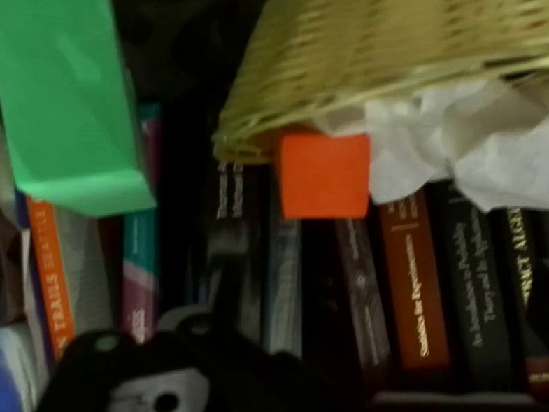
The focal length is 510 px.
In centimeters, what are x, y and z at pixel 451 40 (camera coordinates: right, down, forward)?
(5.1, -4.7, 14.6)

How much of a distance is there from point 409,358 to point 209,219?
15.0cm

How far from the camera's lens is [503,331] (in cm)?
29.2

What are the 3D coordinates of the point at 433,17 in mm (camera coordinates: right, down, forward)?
(48, -56, 153)

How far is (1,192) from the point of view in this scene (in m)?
0.28

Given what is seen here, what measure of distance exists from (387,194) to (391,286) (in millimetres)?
87

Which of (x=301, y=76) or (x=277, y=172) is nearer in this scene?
(x=301, y=76)

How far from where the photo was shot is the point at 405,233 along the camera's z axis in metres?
0.31

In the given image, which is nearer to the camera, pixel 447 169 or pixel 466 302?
pixel 447 169

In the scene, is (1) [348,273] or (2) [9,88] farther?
(1) [348,273]

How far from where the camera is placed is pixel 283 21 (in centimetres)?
19.6

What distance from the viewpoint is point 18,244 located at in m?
0.28

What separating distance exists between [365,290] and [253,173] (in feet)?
0.33

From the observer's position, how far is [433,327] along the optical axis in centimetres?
31.0

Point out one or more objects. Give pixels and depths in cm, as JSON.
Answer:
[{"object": "wicker basket", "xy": [444, 46], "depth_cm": 14.6}, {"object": "green block", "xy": [65, 95], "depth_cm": 15.9}, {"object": "orange block", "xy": [324, 176], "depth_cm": 20.6}]

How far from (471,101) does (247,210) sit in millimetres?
149

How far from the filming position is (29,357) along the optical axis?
0.894 ft

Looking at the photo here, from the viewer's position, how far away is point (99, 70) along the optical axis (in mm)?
161
